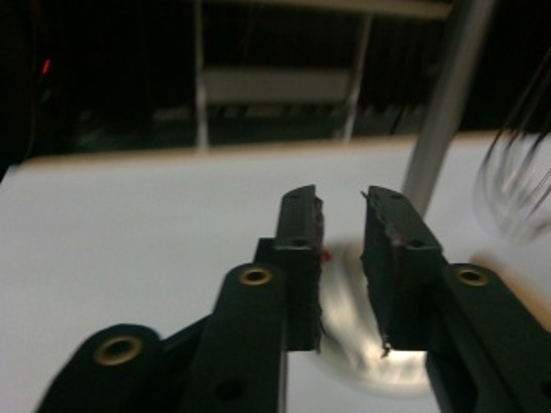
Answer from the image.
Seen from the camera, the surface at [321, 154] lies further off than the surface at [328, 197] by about 8.7 cm.
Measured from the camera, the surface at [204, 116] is 169.5 cm away.
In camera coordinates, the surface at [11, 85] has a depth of 121.5 cm.
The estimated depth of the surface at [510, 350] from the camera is 5.1 cm.
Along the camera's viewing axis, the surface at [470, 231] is 36.9 cm out.
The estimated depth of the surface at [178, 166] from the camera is 43.4 cm.
